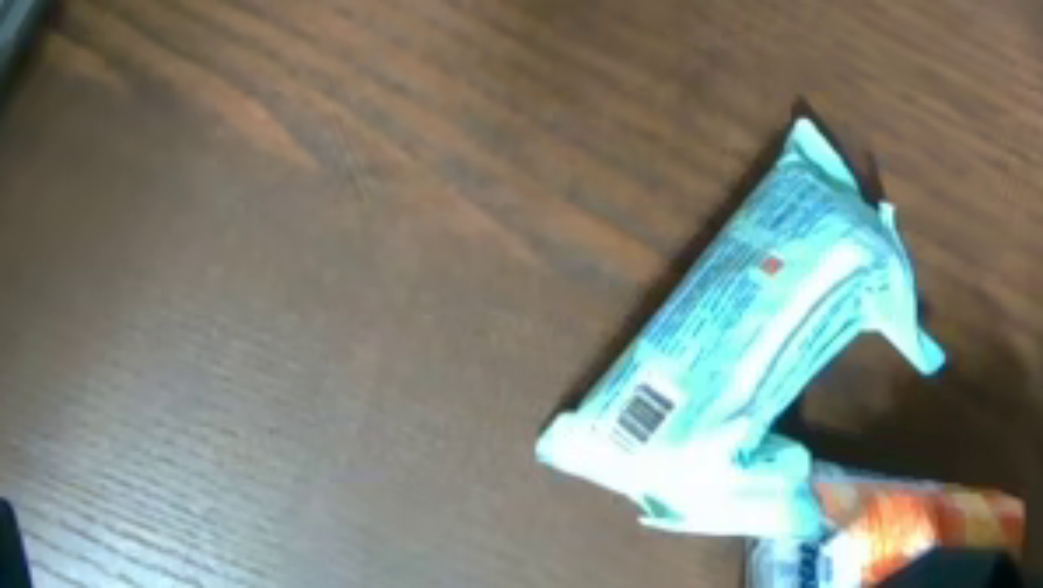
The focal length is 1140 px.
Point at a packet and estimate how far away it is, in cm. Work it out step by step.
Pixel: (799, 281)
Edges: (646, 524), (895, 221)
Size in the image = √((895 − 646)² + (524 − 221)²) = 392 px
Actual size ≈ 11.2 cm
Depth = focal length × actual size / size in the image = 1140 × 11.2 / 392 = 32.6 cm
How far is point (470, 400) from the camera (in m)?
0.34
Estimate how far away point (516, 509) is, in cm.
33.7
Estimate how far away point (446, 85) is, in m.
0.35
